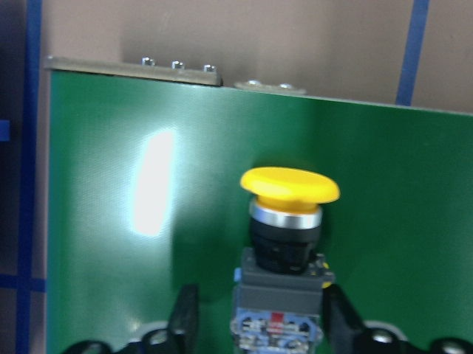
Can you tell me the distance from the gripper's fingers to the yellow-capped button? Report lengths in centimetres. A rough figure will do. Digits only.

6

